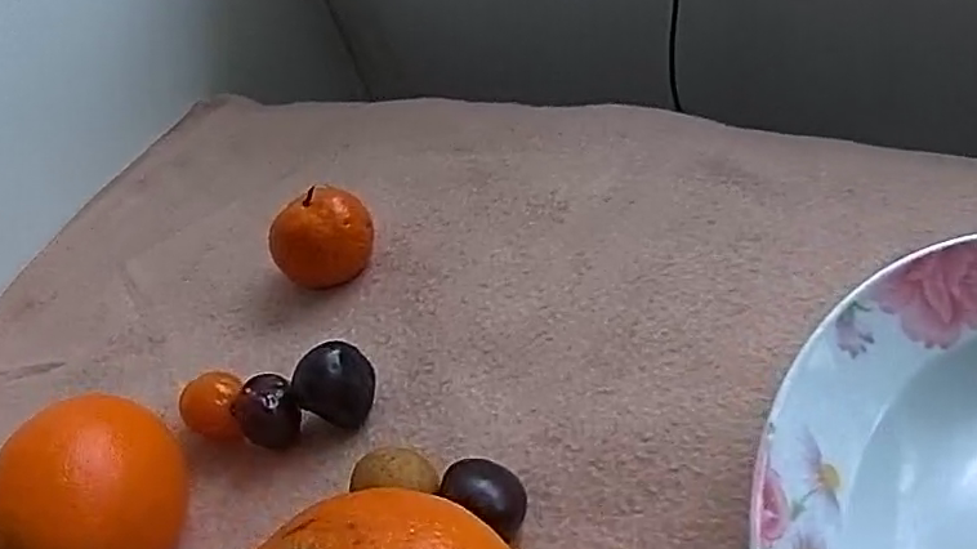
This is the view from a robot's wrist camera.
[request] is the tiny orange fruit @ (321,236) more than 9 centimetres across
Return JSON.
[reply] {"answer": false}
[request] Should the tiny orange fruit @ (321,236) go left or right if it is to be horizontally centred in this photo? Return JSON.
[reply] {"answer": "right"}
